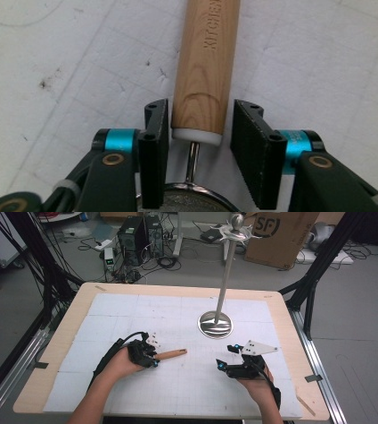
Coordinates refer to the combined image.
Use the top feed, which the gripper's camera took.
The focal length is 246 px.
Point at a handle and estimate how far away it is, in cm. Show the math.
Pixel: (207, 58)
Edge pixels: (180, 52), (233, 59)
Size in the image = √((233 - 180)² + (59 - 52)²) = 53 px
Real size ≈ 2.0 cm
Distance from the camera = focal length × real size / size in the image = 246 × 2.0 / 53 = 9.3 cm
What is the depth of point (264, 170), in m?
0.069
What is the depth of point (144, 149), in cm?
6.7
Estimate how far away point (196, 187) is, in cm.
8.3
